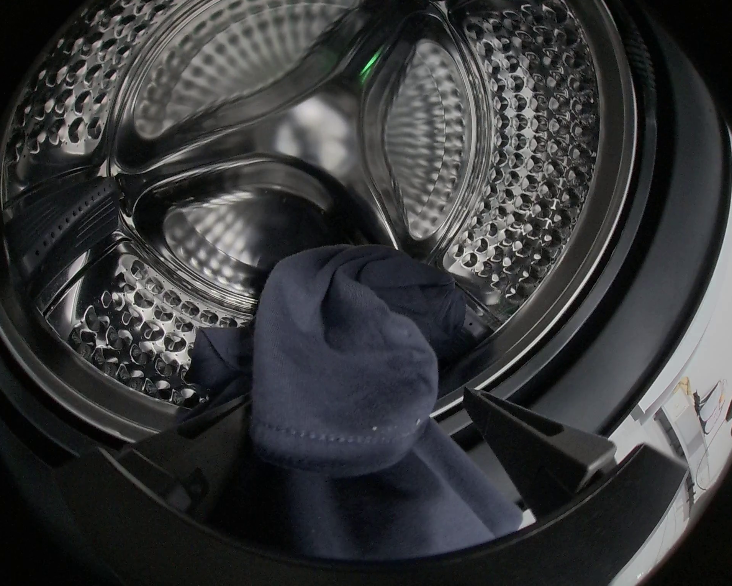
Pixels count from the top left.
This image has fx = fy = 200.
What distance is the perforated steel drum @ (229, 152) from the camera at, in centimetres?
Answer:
15.2 cm
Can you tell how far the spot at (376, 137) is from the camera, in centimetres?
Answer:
18.3 cm
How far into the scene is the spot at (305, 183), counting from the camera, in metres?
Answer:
0.200 m
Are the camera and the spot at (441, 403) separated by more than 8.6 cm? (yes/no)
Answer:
yes
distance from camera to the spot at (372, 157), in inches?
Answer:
7.8 in
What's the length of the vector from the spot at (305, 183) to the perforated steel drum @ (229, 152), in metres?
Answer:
0.090 m
